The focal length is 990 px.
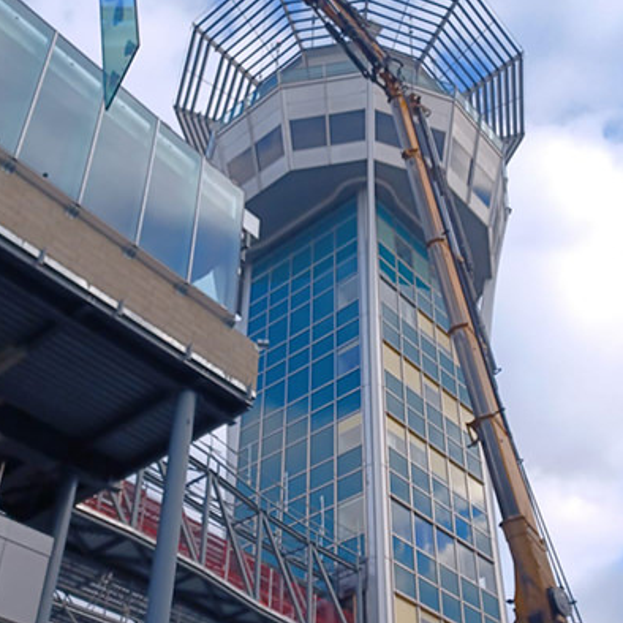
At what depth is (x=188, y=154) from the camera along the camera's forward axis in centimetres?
2057

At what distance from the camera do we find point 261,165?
53.9 m

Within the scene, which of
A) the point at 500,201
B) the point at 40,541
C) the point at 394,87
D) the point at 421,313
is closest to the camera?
the point at 40,541

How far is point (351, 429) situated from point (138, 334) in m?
24.5

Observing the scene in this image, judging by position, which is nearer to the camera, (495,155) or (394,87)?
(394,87)

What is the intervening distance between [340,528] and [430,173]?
51.0 feet

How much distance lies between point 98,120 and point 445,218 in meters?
11.8

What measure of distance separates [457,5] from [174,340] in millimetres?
38844

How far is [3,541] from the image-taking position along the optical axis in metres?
15.5

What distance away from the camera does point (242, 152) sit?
5487cm

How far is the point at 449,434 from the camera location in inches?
1769

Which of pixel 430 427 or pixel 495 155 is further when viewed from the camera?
pixel 495 155

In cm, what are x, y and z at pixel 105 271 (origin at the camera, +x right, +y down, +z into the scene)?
(-352, -69, 1719)

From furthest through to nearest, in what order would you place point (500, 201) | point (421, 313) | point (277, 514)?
point (500, 201), point (421, 313), point (277, 514)

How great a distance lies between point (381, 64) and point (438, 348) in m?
19.5

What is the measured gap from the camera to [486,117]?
185 ft

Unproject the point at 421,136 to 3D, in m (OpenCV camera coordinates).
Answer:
(3.39, -5.39, 30.35)

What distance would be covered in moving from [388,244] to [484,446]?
94.5 ft

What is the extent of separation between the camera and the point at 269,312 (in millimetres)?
50374

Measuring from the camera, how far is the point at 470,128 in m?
54.5

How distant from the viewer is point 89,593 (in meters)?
29.9

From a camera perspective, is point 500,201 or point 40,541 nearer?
point 40,541

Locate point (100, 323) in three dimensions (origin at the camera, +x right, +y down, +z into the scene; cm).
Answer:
(-357, 20, 1708)
